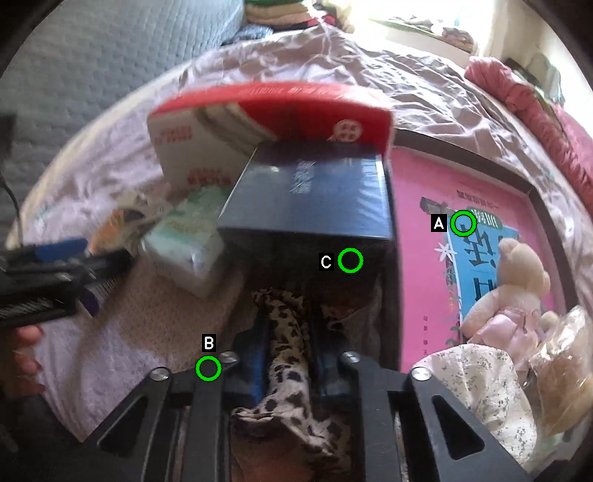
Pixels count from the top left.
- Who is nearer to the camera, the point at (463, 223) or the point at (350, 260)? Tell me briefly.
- The point at (350, 260) is nearer.
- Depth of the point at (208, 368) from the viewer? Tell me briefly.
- The depth is 6.9 cm.
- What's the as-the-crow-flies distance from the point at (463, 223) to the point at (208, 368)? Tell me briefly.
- They're about 20.2 cm apart.
